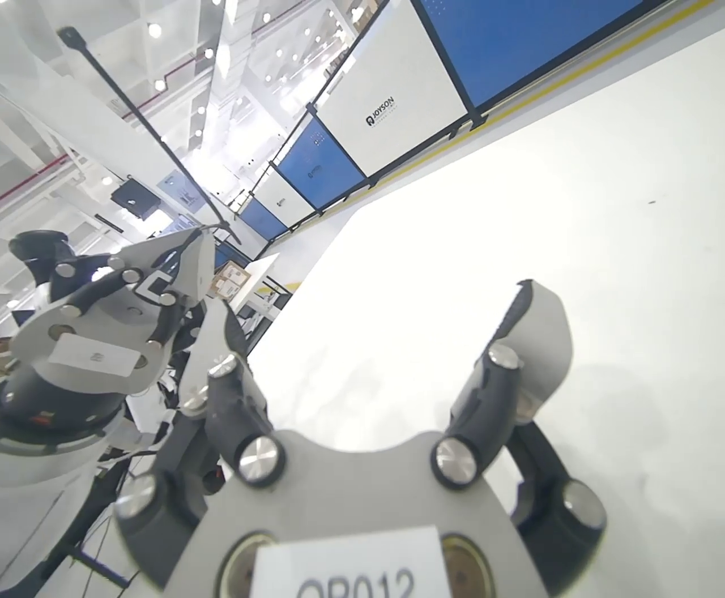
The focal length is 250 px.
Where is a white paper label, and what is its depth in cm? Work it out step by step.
Pixel: (401, 563)
Edge pixels: (255, 562), (443, 562)
Size in pixels = 443 - 255 = 188 px
Real size ≈ 3.2 cm
Depth = focal length × real size / size in pixels = 250 × 3.2 / 188 = 4.3 cm
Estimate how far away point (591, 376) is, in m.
0.14
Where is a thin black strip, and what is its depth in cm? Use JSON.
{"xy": [423, 19], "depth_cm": 151.7}
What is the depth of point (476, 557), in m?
0.04
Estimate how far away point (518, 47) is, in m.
1.45
